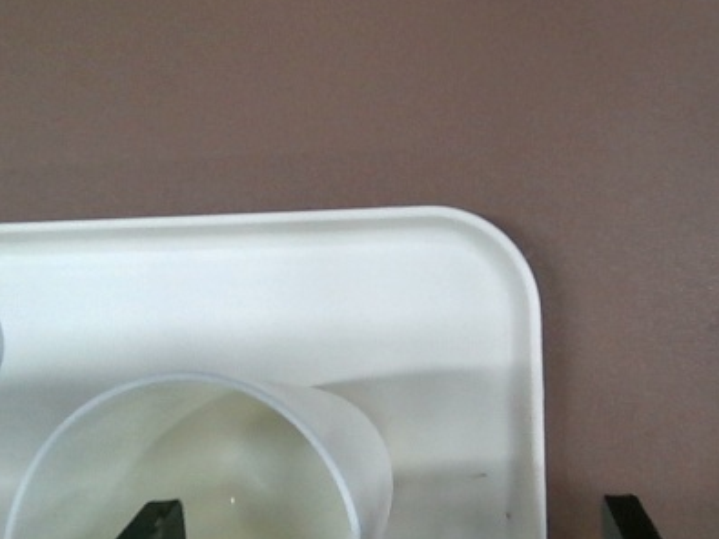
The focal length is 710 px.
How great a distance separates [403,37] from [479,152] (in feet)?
0.151

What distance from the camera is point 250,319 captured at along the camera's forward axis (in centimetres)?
23.1

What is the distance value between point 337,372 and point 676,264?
0.109m

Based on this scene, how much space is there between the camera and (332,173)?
231 millimetres

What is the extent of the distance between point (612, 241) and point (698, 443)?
65 mm

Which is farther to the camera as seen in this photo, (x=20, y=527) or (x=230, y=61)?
(x=230, y=61)

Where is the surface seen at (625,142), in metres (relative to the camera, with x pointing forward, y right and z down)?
(0.210, 0.082, -0.039)

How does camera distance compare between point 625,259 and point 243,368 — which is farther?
point 243,368

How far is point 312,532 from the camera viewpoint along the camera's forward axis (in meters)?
0.220

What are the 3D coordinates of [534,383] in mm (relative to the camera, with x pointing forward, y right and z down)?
(204, 52, 34)

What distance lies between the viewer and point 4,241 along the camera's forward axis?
9.92 inches

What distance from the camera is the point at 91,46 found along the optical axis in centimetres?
25.5

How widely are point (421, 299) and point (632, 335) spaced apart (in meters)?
0.065

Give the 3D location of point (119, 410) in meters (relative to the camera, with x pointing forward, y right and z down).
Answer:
(0.169, -0.054, 0.032)

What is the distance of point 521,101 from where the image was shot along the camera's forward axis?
0.218 meters

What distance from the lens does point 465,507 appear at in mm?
211

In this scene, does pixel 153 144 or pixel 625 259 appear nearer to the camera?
pixel 625 259

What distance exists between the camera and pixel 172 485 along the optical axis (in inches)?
8.12

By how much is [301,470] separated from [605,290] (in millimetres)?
109

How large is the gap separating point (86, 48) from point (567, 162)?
17.1 centimetres

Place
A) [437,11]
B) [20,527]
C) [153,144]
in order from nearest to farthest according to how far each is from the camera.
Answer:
[20,527] < [437,11] < [153,144]

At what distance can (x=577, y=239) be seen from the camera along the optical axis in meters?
0.211

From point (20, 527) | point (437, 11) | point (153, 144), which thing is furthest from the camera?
point (153, 144)
